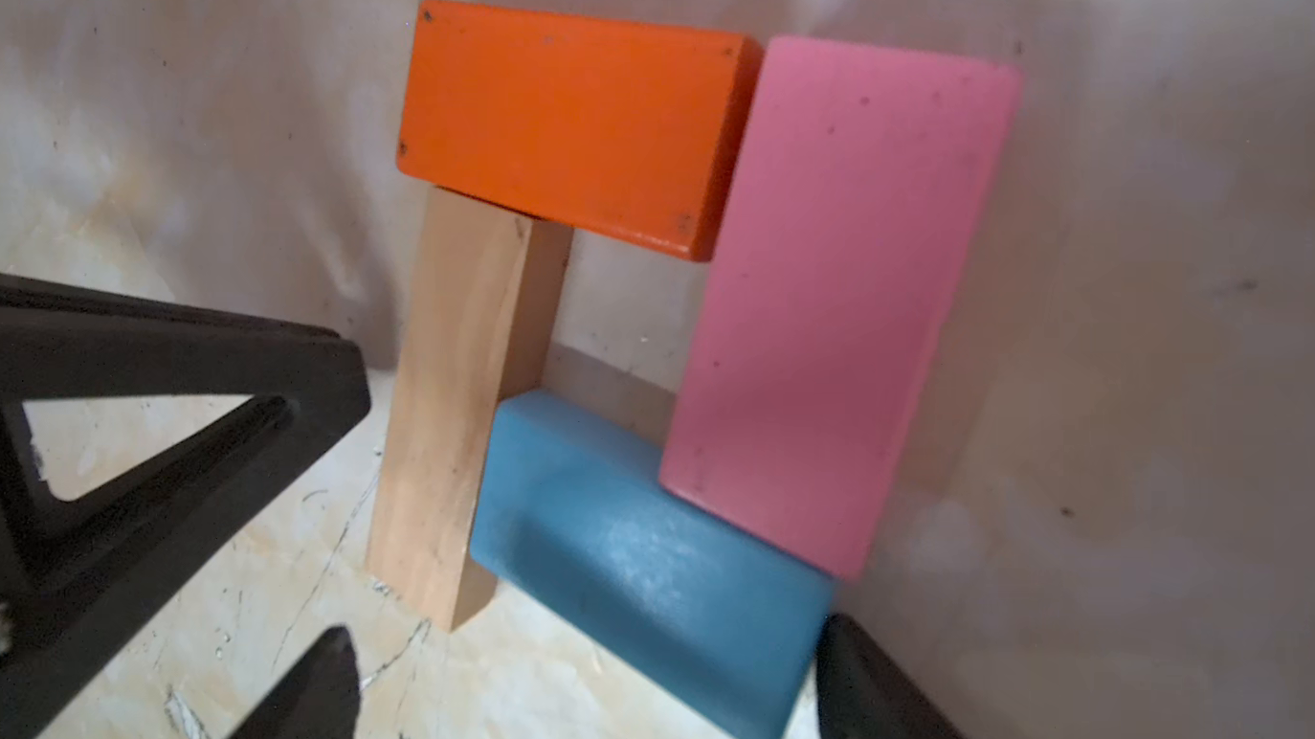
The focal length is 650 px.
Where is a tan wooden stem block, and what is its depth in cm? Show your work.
Location: (457, 417)
Edges: (415, 610), (502, 209)
Apparent size = √((502 - 415)² + (610 - 209)²) = 410 px
Actual size ≈ 7.5 cm
Depth = focal length × actual size / apparent size = 650 × 7.5 / 410 = 11.9 cm
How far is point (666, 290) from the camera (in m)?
0.108
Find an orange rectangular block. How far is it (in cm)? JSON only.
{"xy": [569, 124], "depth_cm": 9.8}
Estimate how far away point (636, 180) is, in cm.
9.3
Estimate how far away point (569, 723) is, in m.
0.124
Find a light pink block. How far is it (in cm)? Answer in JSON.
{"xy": [843, 299], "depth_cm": 7.9}
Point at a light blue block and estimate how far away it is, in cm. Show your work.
Location: (634, 587)
Edges: (488, 450), (807, 669)
Apparent size = √((807 - 488)² + (669 - 450)²) = 387 px
Actual size ≈ 5.7 cm
Depth = focal length × actual size / apparent size = 650 × 5.7 / 387 = 9.6 cm
